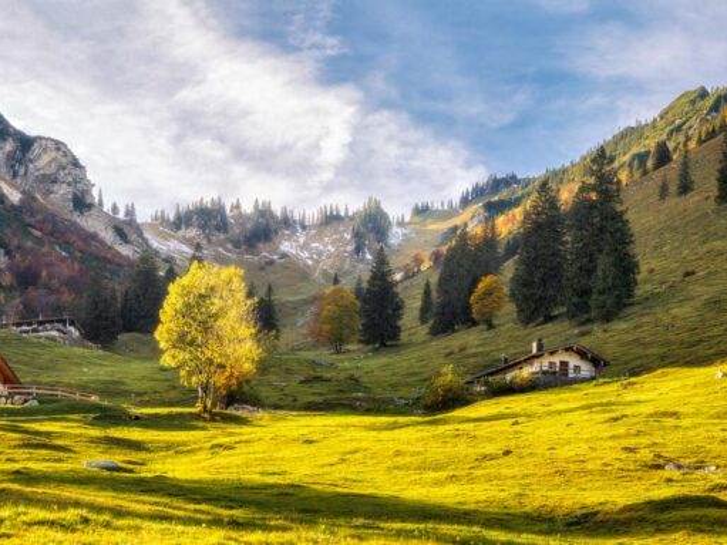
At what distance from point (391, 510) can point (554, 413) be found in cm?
3002

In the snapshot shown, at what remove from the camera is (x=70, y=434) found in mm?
52667

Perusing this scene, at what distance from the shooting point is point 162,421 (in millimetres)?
63479

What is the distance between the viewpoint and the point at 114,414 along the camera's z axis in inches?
2532

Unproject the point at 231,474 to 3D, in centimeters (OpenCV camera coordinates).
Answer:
(-623, 966, 3791)

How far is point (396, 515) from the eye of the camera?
1025 inches

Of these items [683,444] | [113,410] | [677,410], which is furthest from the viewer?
[113,410]

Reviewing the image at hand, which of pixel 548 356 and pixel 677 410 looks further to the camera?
pixel 548 356

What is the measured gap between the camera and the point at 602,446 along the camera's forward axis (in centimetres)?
3819

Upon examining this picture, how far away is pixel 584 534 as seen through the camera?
77.9 ft

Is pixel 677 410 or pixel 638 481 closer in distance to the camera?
pixel 638 481

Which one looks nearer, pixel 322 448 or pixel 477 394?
pixel 322 448

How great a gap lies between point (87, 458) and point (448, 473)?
20.2m

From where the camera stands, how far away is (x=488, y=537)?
21.4 meters

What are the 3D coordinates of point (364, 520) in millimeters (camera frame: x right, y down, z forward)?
(92, 7845, 24726)

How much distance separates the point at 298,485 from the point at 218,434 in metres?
25.8

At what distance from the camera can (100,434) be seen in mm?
53650

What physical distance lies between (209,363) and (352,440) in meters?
24.0

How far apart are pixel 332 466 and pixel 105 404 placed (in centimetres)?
3536

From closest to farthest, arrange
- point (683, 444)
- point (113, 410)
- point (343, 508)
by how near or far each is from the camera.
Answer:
point (343, 508) < point (683, 444) < point (113, 410)

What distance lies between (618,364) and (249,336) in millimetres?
35961

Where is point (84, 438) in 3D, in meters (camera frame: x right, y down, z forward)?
(-17.49, 10.54, 51.09)

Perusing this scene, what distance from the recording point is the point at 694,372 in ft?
201
